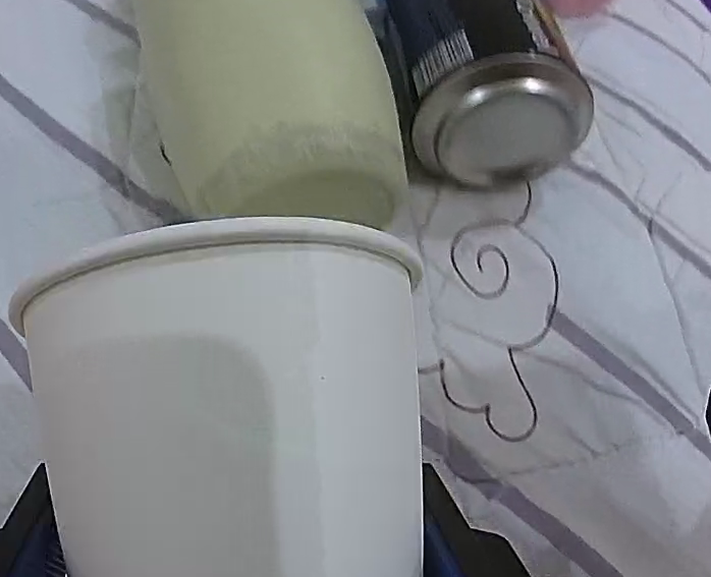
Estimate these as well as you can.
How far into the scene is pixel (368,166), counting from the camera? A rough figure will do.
In this image, the depth of pixel (368,166) is roughly 160mm.

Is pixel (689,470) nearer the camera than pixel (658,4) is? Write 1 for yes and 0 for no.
1

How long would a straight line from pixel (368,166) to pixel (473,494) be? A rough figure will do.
Pixel (368,166) and pixel (473,494) sit about 94mm from each other.

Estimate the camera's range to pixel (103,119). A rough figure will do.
The camera is separated from pixel (103,119) by 219mm.

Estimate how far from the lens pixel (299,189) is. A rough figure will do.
Pixel (299,189) has a depth from the camera of 158mm.

